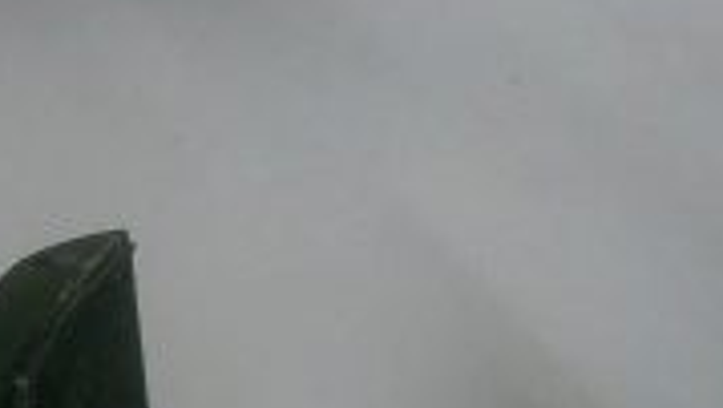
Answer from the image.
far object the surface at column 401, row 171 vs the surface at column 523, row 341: the surface at column 401, row 171
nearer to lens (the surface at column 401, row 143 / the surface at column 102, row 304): the surface at column 102, row 304
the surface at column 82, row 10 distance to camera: 24.3 cm
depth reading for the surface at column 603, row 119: 18.7 cm
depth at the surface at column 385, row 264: 17.7 cm
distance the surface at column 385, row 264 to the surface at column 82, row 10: 12.1 cm
